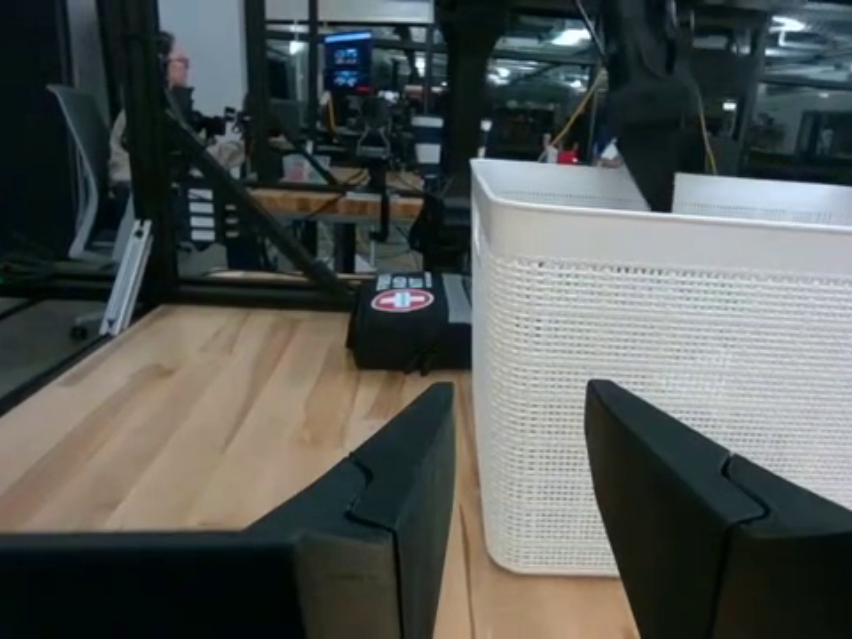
From the hand's current position, the basket at <819, 313> is to the right.
The basket at <819, 313> sits 23.2 centimetres from the camera.
